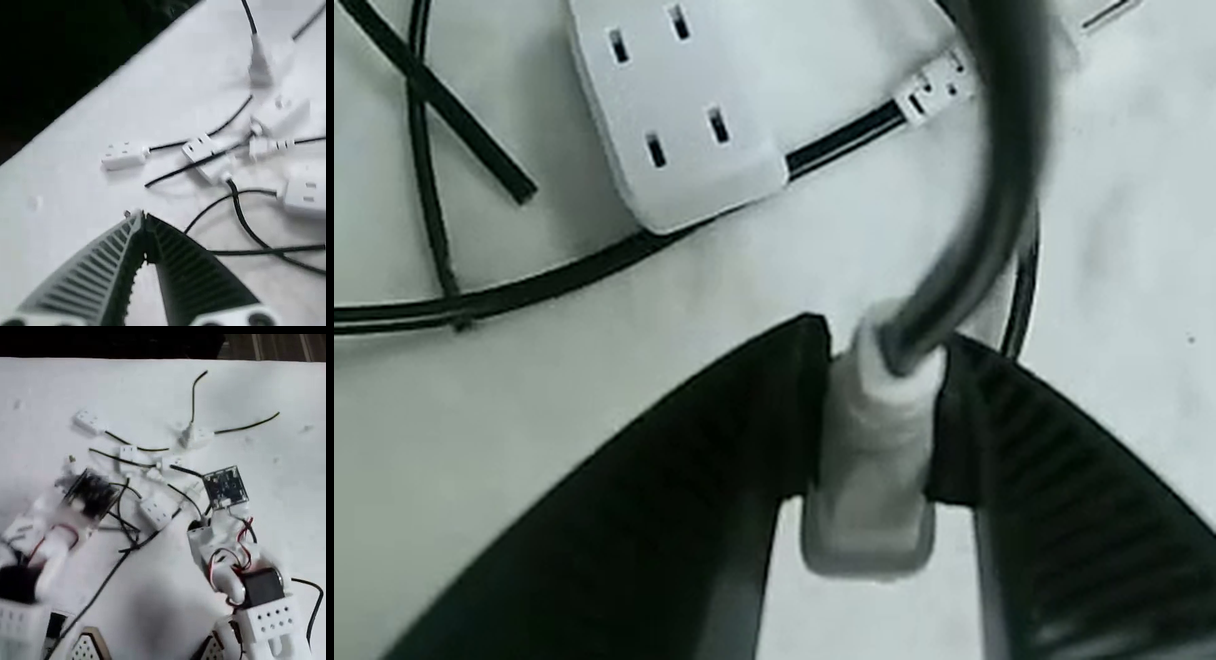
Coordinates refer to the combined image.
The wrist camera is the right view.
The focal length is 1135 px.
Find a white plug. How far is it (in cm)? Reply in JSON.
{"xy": [866, 488], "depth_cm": 12.7}
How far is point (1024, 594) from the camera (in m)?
0.092
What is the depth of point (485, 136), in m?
0.222
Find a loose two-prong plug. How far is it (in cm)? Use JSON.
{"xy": [1071, 46], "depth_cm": 22.1}
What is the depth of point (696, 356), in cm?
21.5
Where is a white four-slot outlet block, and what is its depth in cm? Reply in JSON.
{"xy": [671, 88], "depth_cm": 20.9}
